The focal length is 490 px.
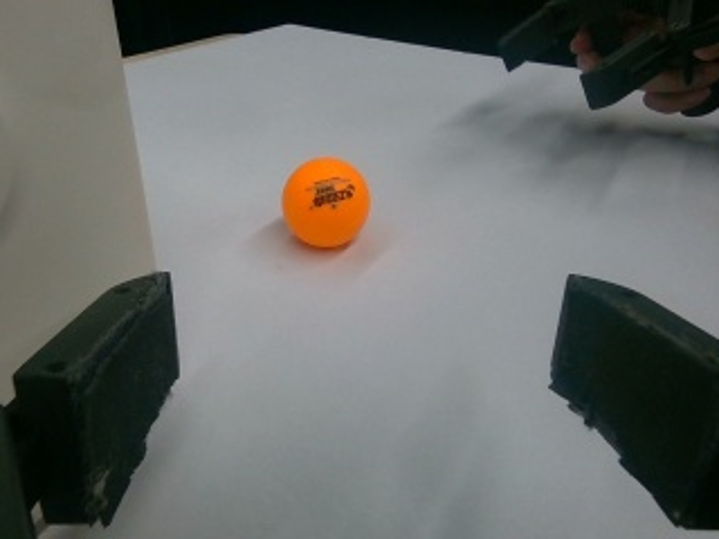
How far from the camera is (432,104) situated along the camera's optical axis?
0.411m

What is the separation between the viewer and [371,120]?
14.65 inches

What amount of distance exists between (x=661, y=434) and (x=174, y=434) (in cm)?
12.5

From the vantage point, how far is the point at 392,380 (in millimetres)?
170

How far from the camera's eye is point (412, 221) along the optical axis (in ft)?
0.847

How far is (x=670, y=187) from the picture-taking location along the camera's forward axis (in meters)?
0.311

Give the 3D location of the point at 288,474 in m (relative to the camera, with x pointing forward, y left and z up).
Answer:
(0.138, 0.020, -0.059)

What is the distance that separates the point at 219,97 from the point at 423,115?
0.168 meters

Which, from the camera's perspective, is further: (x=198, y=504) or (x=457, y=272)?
(x=457, y=272)

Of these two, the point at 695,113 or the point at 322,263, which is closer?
the point at 322,263

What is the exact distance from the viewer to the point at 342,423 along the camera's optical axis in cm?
15.4

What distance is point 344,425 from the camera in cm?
15.3

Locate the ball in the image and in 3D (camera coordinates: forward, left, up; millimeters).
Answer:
(326, 201), at (207, 14, 29)

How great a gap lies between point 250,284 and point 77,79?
11.8cm

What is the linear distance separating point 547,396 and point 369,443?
65 mm

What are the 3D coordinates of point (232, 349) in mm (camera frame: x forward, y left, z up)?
(175, 47, -29)

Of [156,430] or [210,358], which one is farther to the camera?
[210,358]

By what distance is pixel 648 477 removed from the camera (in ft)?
0.265
